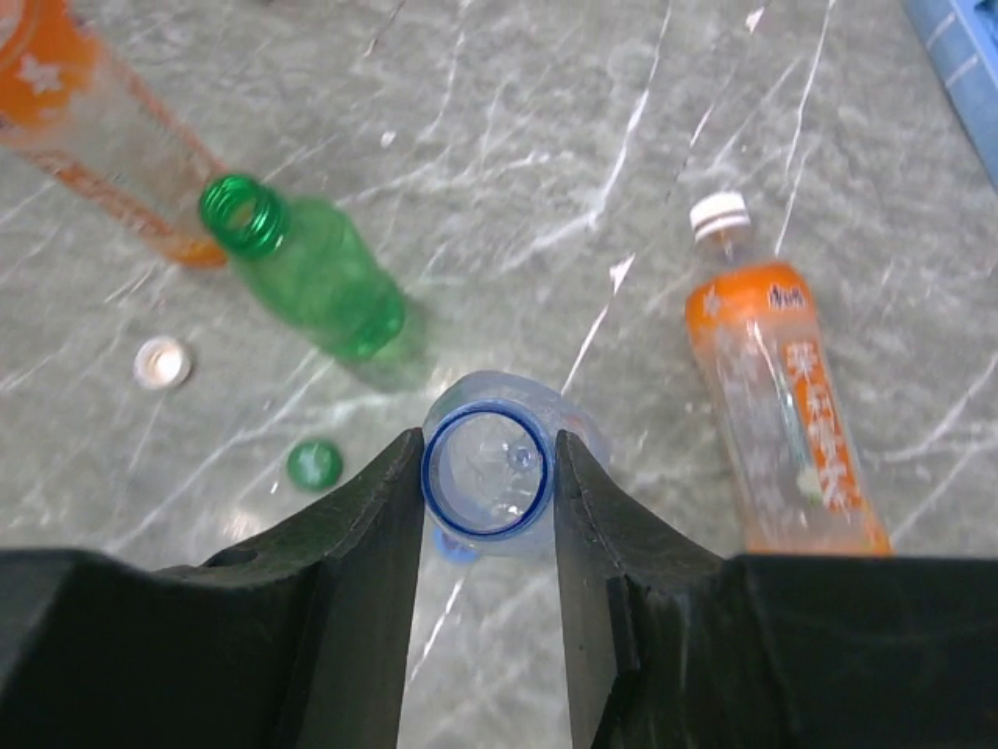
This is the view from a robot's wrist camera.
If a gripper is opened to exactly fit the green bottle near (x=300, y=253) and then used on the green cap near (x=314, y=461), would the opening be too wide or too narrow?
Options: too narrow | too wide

too wide

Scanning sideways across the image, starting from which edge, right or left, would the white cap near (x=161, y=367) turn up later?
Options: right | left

right

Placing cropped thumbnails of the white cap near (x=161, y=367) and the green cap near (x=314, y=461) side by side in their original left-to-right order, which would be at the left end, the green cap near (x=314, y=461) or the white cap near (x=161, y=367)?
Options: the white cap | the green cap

the white cap

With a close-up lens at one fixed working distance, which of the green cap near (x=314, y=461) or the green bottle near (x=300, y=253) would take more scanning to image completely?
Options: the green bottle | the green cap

the green bottle

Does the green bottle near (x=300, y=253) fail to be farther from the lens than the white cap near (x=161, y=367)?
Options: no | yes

yes

